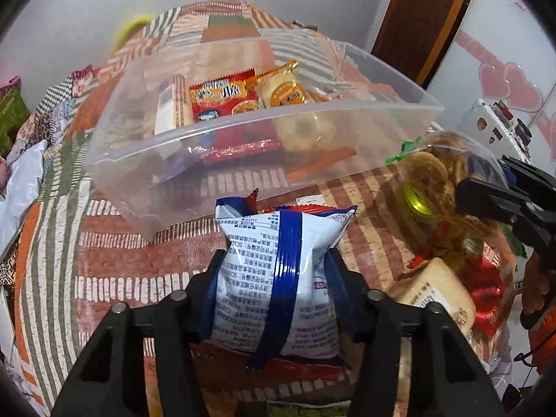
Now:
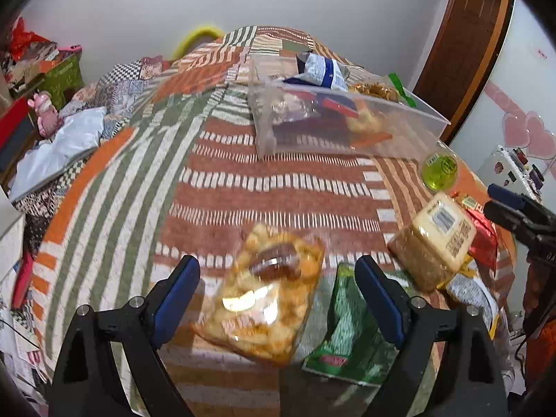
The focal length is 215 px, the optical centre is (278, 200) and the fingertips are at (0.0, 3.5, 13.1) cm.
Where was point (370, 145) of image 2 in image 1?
[321, 168]
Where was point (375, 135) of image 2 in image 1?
[328, 155]
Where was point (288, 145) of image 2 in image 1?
[188, 204]
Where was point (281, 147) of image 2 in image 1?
[175, 214]
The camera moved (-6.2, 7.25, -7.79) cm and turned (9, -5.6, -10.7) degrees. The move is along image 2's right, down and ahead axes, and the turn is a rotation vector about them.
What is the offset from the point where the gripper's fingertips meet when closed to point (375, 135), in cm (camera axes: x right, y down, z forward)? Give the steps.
Match in image 1: (328, 155)
Lens distortion: too large to triangulate
Depth by eye ≈ 21.3 cm
Right of the camera ≈ 10.7 cm
Down from the camera ≈ -7.1 cm
Offset = (right, down, depth) − fingertips = (10.7, -7.1, 21.3) − (0.0, 3.5, 13.1) = (10.7, -10.6, 8.2) cm
Between the fingers? no
